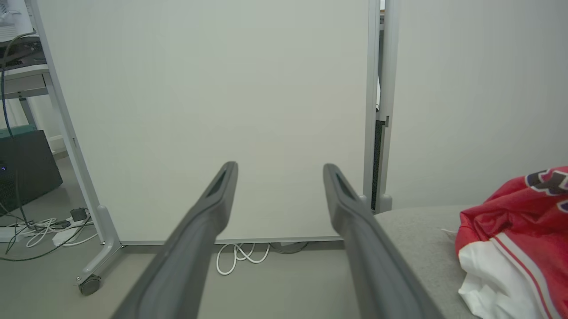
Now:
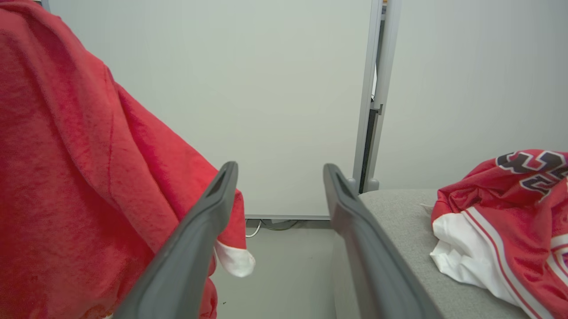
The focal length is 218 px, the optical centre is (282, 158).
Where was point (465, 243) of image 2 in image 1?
[499, 279]
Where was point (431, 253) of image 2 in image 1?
[460, 290]
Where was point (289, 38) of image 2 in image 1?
[286, 56]
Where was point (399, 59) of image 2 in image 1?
[402, 68]
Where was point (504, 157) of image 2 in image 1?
[535, 175]
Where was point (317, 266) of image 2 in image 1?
[331, 292]
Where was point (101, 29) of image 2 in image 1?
[99, 61]
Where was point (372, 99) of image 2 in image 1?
[377, 109]
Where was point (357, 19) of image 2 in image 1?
[355, 31]
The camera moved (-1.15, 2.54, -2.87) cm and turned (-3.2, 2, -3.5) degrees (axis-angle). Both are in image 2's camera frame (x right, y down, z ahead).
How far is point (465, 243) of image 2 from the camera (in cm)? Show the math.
Match in image 1: (499, 279)
Lens distortion: too large to triangulate
Depth by eye ≈ 26.8 cm
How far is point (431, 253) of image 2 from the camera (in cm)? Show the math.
Match in image 1: (460, 290)
Lens distortion: too large to triangulate
Depth by eye ≈ 29.6 cm
